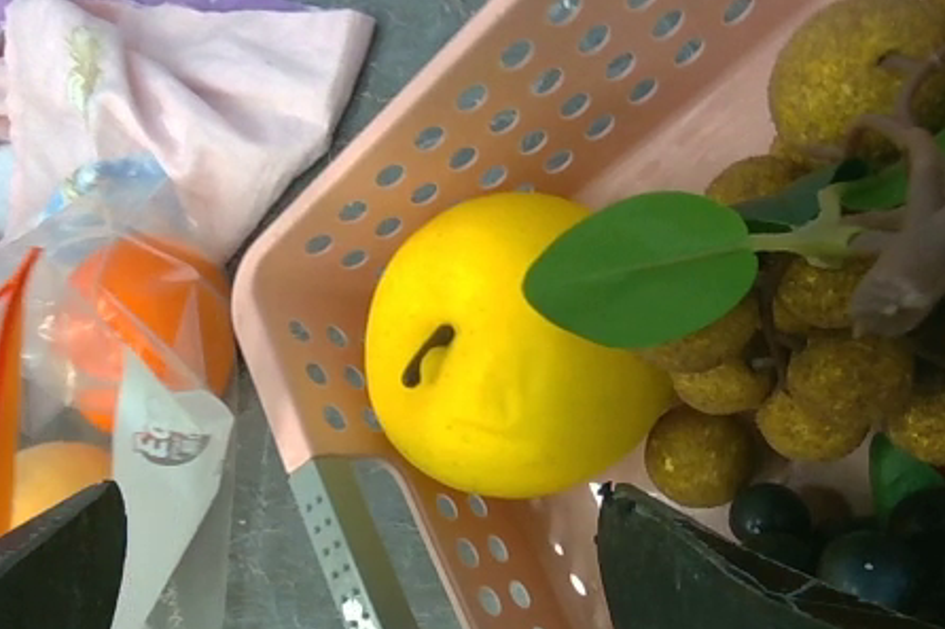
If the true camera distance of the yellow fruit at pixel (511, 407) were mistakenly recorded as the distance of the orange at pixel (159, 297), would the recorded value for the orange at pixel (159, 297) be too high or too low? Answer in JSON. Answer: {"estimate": "too low"}
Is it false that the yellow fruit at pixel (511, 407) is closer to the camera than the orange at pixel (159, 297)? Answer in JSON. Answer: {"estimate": "no"}
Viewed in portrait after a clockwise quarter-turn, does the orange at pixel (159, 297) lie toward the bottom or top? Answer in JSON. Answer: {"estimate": "top"}
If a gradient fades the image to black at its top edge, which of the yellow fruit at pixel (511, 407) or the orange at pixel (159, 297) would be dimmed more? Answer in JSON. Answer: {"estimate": "the orange"}
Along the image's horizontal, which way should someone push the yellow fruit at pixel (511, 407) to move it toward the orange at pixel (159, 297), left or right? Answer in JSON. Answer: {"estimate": "left"}
